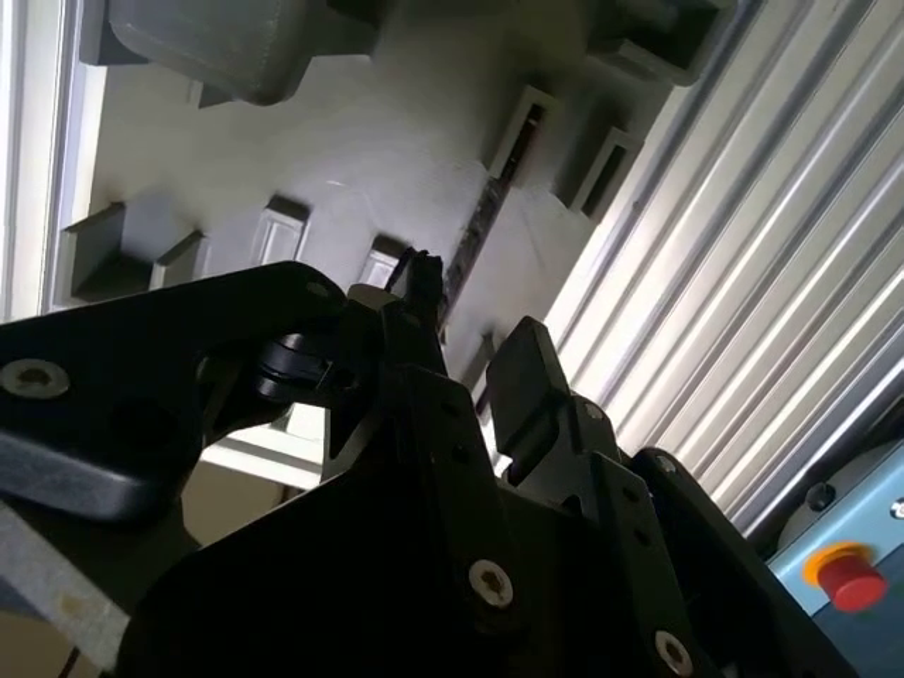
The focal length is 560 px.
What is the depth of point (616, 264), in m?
0.267
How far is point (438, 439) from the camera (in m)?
0.080
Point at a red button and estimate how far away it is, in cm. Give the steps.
Pixel: (852, 582)
Opposite edges: (829, 597), (873, 568)
Size in pixels = √((873 - 829)² + (597 - 568)²) = 53 px
Actual size ≈ 2.7 cm
Distance = focal length × actual size / size in pixels = 560 × 2.7 / 53 = 28.5 cm
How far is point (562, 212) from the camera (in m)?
0.247
